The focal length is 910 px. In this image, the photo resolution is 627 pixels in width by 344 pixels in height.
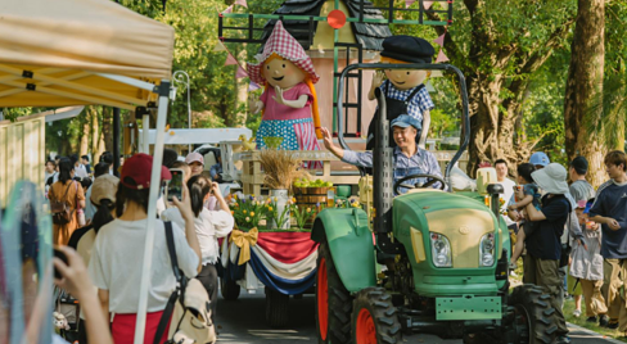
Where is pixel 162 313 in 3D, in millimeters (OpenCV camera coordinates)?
(-791, 744, 4748)

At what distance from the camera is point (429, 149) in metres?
12.1

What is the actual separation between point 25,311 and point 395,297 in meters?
5.38

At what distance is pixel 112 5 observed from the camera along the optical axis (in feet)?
16.1

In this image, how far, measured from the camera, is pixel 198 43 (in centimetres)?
4228

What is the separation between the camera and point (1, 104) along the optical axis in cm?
760

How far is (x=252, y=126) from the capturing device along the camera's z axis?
150 feet

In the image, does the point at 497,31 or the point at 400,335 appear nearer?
the point at 400,335

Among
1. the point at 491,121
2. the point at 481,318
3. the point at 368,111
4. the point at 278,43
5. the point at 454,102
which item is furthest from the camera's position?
the point at 454,102

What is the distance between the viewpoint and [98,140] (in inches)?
1922

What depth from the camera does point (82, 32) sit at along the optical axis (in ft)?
15.1

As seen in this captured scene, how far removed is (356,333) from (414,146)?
6.25 ft

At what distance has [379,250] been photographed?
7674 mm

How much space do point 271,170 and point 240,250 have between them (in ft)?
3.93

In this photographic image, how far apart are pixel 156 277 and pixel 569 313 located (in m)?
7.69

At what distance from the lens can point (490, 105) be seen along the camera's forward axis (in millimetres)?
22446

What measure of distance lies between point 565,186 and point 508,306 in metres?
2.22

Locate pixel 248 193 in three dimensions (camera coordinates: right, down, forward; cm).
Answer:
(-82, 27, 1148)

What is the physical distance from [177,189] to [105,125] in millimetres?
30001

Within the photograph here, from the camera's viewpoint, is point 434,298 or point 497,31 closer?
point 434,298

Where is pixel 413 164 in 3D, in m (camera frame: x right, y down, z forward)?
(0.91, -0.06, 8.21)

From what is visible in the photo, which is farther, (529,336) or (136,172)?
(529,336)

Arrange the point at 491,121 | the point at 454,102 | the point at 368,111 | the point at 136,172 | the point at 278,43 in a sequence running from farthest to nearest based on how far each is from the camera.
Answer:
1. the point at 454,102
2. the point at 491,121
3. the point at 368,111
4. the point at 278,43
5. the point at 136,172
